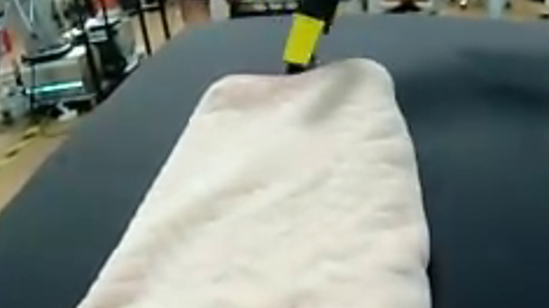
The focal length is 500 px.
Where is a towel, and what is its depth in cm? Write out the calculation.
Position in the image: (265, 269)
Endpoints: (108, 260), (428, 260)
Span in the image = 428 - 108 = 320 px
Physical span ~ 16.9 cm
Distance from the camera = focal length * physical span / span in the image = 500 * 16.9 / 320 = 26.4 cm
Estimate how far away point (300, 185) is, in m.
0.308
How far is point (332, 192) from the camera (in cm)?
29.4
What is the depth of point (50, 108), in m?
2.268
